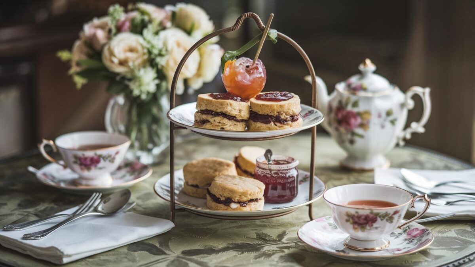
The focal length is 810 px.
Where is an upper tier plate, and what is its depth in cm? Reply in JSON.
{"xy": [189, 119], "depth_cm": 112.8}
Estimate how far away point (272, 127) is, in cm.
107.1
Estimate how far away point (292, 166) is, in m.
1.143
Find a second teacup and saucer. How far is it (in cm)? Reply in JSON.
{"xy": [367, 223], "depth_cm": 98.8}
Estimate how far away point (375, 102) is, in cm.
133.5
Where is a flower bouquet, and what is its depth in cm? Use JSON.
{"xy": [144, 66], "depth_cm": 134.2}
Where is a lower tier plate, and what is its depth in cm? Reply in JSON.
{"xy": [267, 209], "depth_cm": 110.0}
